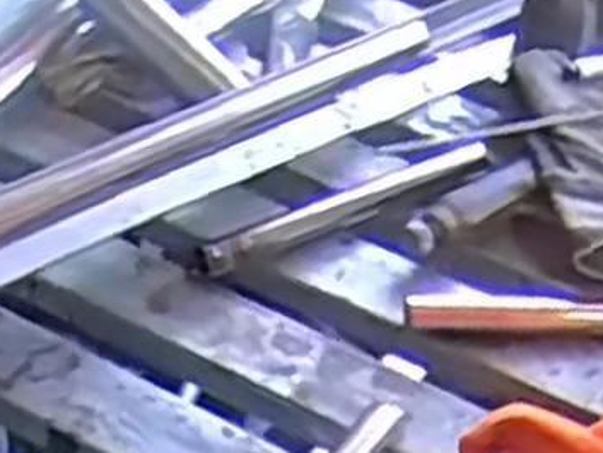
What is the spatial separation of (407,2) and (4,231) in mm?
440

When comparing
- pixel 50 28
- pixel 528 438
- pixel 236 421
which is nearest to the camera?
pixel 528 438

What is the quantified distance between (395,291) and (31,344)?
0.675 feet

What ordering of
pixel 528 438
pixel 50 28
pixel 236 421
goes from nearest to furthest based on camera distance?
pixel 528 438 < pixel 236 421 < pixel 50 28

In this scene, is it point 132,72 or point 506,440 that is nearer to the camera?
point 506,440

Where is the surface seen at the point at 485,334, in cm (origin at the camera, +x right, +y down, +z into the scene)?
(9.6, 5.6, 70.7)

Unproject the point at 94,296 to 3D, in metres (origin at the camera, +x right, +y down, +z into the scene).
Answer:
(-0.110, 0.037, 0.698)

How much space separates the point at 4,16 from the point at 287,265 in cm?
23.5

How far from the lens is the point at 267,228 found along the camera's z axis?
72.5 centimetres

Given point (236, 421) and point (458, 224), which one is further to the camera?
point (458, 224)

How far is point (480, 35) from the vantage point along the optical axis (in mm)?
857

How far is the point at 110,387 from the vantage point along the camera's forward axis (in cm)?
65.8

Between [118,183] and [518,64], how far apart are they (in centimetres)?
27.3

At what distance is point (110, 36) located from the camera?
82.1 cm

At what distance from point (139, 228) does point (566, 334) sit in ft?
0.755

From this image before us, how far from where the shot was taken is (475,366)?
697 millimetres

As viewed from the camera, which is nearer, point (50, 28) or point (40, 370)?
point (40, 370)

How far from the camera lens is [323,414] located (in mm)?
662

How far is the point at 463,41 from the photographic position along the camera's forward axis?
84.9 cm

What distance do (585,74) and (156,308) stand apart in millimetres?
316

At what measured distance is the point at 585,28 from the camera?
858 millimetres

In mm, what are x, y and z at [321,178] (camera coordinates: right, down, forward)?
(11, -27, 749)

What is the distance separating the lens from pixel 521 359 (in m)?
0.703
